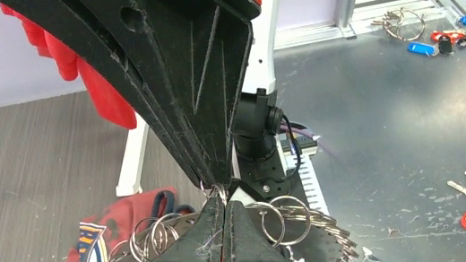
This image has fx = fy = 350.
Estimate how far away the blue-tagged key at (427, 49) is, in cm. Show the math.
Real size ~ 5.8 cm
Edges: (408, 46), (438, 52)
Size in pixels = sqrt((438 - 408)**2 + (52 - 46)**2) = 31 px
Distance from the camera = focal length * real size / size in pixels = 350 * 5.8 / 31 = 65.5 cm
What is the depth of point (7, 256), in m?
0.547
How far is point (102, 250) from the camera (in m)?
0.476
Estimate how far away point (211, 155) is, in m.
0.152
